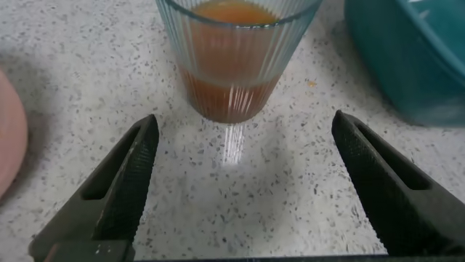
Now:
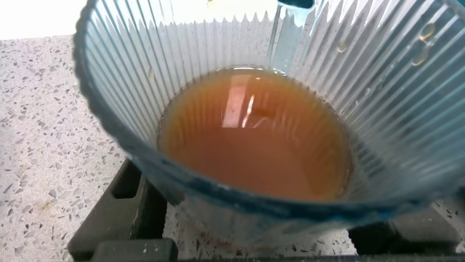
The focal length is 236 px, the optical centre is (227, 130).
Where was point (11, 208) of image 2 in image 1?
[77, 109]
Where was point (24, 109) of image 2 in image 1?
[62, 46]
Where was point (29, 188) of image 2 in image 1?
[84, 97]
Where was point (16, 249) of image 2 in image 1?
[89, 131]
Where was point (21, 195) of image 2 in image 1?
[80, 101]
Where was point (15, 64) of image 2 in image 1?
[42, 11]
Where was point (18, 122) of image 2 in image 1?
[61, 55]
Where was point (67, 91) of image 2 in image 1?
[90, 30]
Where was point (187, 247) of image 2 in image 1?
[196, 123]
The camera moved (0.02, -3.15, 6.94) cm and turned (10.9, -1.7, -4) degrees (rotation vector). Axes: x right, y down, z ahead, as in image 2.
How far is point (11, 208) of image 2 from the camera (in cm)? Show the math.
Match in image 1: (77, 109)
Lens distortion: small
Corrected for the turn = (77, 109) rotated by (-10.9, 1.7, 4) degrees = (87, 144)
Disparity in x = 87 - 11 = 76 px
Pixels from centre = 87 - 227 = -140 px
Depth = (focal length * move right - pixels from centre * move ahead) / disparity = (236 * 0.02 - (-140) * 6.94) / 76 = (4.72 - (-971.6)) / 76 = 976.32 / 76 = 12.8 cm
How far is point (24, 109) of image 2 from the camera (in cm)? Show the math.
Match in image 1: (62, 46)
Lens distortion: small
Corrected for the turn = (62, 46) rotated by (-10.9, 1.7, 4) degrees = (84, 85)
Disparity in x = 84 - 24 = 60 px
Pixels from centre = 84 - 227 = -143 px
Depth = (focal length * move right - pixels from centre * move ahead) / disparity = (236 * 0.02 - (-143) * 6.94) / 60 = (4.72 - (-992.42)) / 60 = 997.14 / 60 = 16.6 cm
